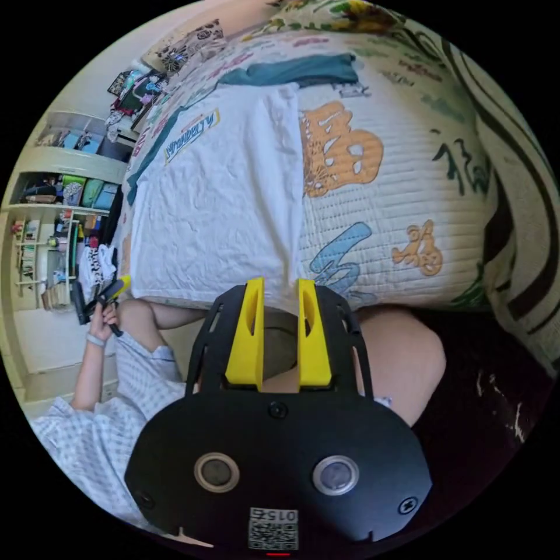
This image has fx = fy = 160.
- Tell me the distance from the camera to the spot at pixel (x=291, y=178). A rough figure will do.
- 0.20 meters
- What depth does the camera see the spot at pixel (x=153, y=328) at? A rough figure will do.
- 0.43 meters
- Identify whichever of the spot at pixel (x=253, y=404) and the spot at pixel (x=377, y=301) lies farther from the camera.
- The spot at pixel (x=377, y=301)
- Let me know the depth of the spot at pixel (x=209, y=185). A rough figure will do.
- 0.26 meters
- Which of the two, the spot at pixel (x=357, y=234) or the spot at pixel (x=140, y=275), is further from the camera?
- The spot at pixel (x=140, y=275)
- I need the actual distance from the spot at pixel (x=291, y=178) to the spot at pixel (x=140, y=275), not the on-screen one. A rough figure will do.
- 0.52 meters
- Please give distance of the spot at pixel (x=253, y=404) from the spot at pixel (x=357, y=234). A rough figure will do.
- 0.18 meters
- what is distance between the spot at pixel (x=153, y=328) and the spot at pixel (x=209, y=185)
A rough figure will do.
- 0.46 meters
